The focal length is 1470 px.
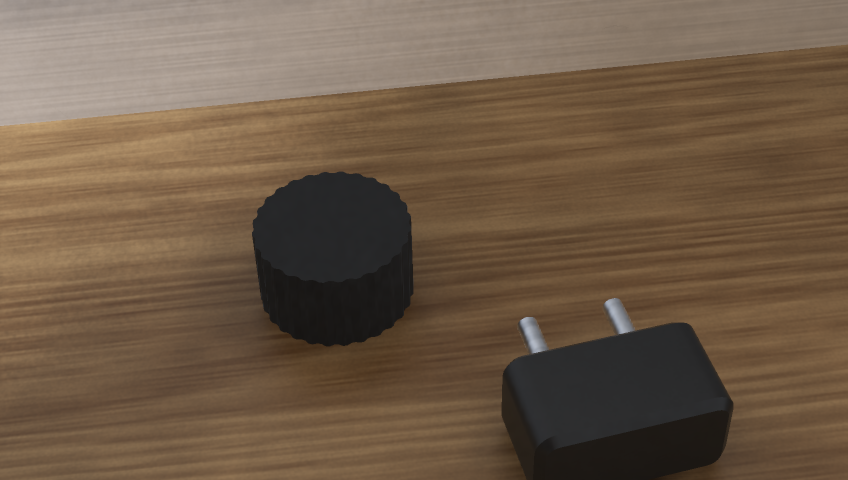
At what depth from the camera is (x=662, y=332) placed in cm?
29.3

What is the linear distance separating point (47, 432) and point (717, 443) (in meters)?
0.137

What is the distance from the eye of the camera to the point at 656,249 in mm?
339

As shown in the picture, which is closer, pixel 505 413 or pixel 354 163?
pixel 505 413

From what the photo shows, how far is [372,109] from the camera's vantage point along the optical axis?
0.377 m

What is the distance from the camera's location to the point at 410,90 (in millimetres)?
382

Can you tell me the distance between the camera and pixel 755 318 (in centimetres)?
32.3

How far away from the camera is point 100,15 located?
1.387 feet

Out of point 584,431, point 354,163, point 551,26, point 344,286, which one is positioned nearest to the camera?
point 584,431

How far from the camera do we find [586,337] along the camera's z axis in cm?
32.0

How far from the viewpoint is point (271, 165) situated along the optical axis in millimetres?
362

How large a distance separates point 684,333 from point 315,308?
7.8 cm

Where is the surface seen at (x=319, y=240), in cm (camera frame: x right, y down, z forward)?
(-2.2, 0.0, 31.5)

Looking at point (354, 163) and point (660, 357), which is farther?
point (354, 163)

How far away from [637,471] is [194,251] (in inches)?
4.61

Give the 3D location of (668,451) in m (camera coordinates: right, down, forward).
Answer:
(0.048, 0.041, 0.286)
